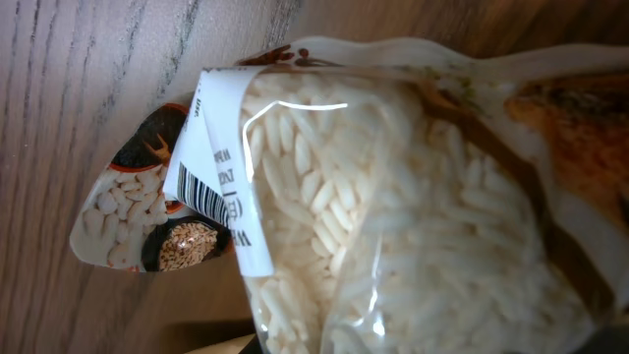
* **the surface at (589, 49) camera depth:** 7.7 cm
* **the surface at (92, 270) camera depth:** 11.8 cm
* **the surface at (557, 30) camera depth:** 7.9 cm
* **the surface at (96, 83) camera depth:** 9.4 cm
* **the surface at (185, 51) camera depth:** 8.9 cm
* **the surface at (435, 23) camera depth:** 8.1 cm
